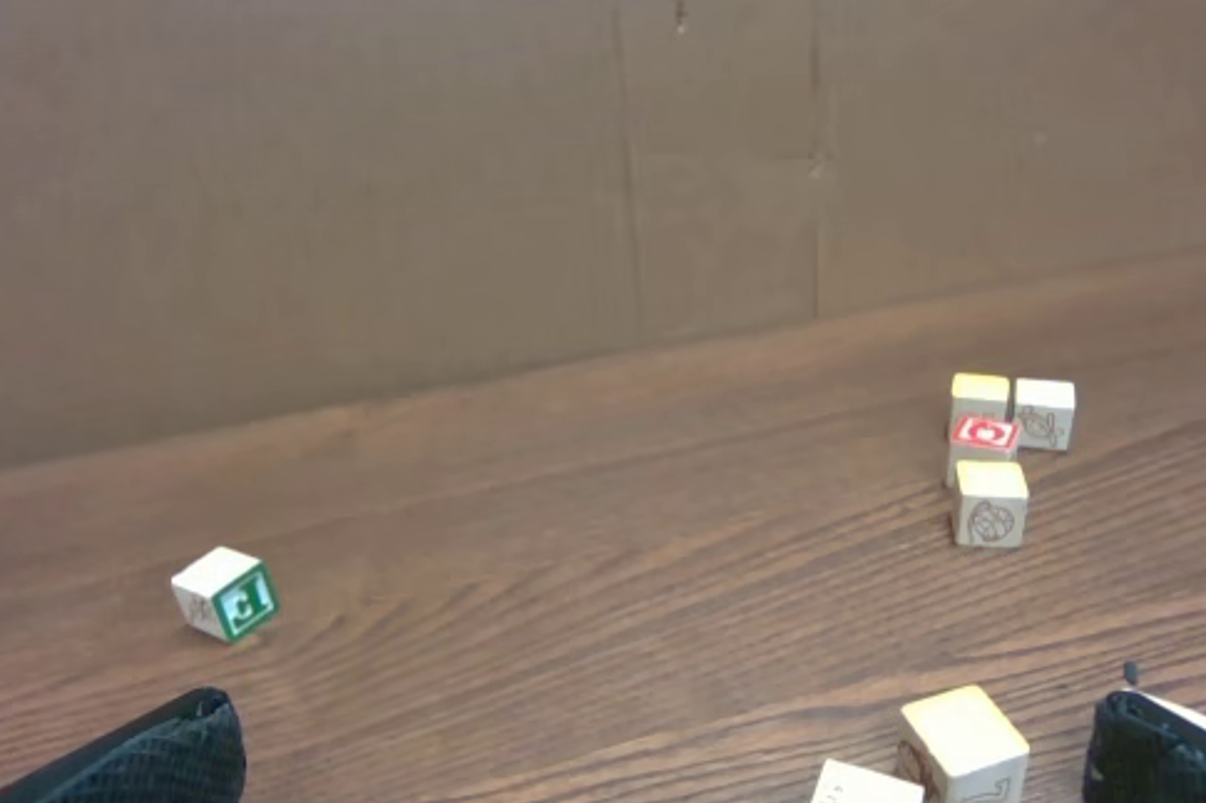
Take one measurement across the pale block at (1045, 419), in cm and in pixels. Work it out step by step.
True size ~ 3.8 cm
Endpoints: (1045, 381), (1045, 448)
Size in pixels = 448 - 381 = 67 px
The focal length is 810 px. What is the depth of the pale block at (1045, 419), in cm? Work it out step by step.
Depth = focal length * true size / size in pixels = 810 * 3.8 / 67 = 45.9 cm
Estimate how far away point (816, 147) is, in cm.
60.3
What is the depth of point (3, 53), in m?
0.470
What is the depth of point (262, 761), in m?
0.085
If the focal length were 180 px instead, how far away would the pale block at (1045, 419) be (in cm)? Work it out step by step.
Depth = focal length * true size / size in pixels = 180 * 3.8 / 67 = 10.2 cm
